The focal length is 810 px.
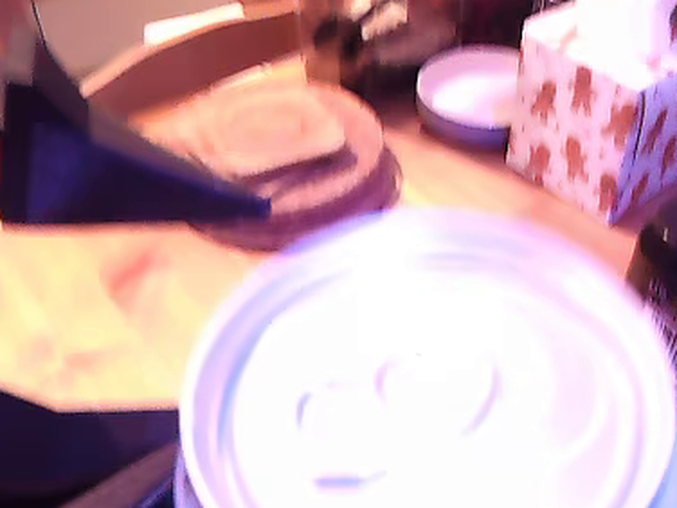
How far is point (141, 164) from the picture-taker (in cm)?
24.7

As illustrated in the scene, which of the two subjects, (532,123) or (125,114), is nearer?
(532,123)

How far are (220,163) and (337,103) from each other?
0.425 feet

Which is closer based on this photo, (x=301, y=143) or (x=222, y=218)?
(x=222, y=218)

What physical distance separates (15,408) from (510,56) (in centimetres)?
67.5

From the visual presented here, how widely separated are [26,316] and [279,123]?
24.1 cm

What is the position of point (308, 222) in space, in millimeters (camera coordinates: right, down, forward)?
(-22, -24, 628)

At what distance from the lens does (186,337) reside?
1.828 feet

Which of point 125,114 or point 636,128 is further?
point 125,114

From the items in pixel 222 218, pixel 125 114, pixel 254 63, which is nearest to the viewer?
pixel 222 218

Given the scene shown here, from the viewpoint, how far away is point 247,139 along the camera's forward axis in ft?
2.168

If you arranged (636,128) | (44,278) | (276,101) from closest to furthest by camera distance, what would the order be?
1. (636,128)
2. (44,278)
3. (276,101)

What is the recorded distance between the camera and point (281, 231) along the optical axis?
0.626 m

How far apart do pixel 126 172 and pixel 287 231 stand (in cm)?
37.8

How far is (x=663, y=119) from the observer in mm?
570

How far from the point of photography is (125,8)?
5.707 ft

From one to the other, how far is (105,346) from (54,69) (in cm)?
34.4

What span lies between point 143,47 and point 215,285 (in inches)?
11.70

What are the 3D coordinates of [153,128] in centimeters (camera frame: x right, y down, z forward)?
(-15.5, -10.6, 71.5)

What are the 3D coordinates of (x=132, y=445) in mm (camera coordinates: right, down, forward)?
(-45, 43, 187)

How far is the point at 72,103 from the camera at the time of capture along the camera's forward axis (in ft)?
0.784

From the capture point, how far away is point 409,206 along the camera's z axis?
64.6 centimetres

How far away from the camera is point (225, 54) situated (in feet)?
2.700
